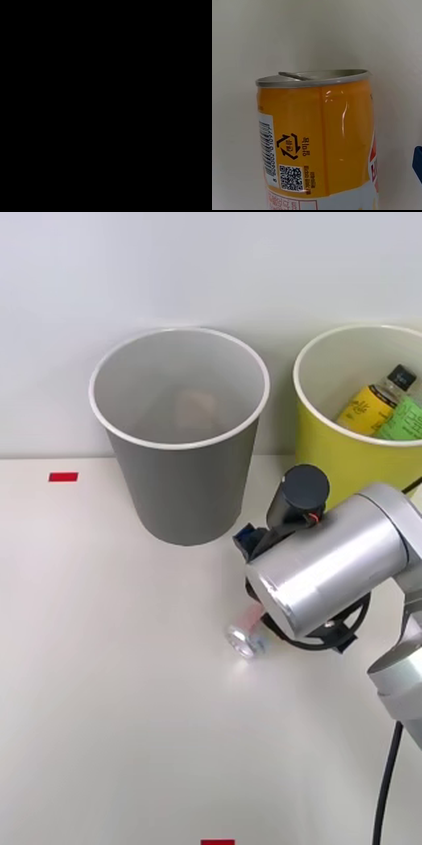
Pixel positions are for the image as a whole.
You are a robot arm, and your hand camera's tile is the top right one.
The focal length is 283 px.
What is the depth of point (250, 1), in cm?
16.5
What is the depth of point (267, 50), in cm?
16.5
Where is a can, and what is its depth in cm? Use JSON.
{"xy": [321, 169], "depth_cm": 10.7}
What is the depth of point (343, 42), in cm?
15.2
